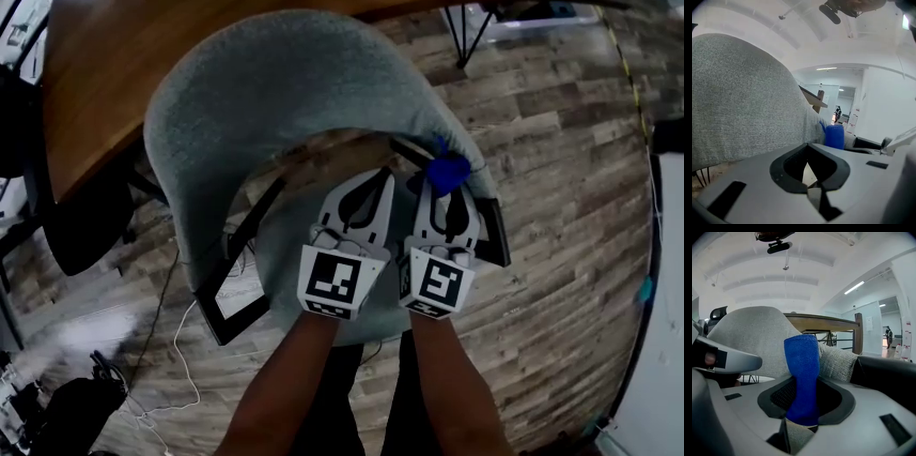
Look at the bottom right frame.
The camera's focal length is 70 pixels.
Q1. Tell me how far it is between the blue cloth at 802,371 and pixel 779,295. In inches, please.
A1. 192in.

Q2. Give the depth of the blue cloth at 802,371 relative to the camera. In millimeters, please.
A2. 90mm.

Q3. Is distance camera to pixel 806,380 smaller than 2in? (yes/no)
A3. No.

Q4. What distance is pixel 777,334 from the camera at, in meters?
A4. 0.20m.

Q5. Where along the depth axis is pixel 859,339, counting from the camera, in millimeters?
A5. 1294mm.

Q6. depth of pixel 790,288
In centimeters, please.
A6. 309cm.

